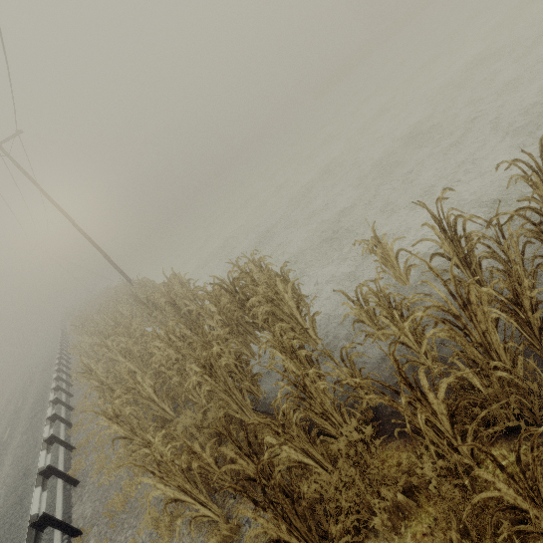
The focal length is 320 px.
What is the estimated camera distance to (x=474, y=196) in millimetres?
6805

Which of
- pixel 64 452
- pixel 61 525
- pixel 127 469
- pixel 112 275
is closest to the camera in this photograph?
pixel 61 525

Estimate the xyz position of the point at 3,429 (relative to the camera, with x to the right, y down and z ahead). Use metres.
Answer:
(-15.95, 9.40, 18.80)

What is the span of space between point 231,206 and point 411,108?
1925 centimetres

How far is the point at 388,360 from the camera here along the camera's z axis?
16.5 ft

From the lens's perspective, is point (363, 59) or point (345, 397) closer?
point (345, 397)

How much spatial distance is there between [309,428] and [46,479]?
7.27m

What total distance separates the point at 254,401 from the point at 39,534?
4780 mm

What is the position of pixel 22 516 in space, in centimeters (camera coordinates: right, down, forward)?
(-661, 649, 841)

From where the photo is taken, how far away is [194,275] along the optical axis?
1833 centimetres

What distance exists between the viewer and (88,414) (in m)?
11.7

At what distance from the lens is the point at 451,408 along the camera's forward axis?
2802 mm

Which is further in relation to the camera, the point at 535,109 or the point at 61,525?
the point at 535,109

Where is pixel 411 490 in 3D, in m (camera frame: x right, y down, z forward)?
(1.49, 2.32, 3.42)

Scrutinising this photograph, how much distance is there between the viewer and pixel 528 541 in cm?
270

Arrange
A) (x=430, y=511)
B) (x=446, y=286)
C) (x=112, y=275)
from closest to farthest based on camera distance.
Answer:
(x=446, y=286) < (x=430, y=511) < (x=112, y=275)

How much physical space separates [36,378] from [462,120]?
3281 cm

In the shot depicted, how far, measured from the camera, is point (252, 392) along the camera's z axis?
625cm

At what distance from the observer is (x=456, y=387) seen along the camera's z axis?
3.31 m

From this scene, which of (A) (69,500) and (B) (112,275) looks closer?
(A) (69,500)
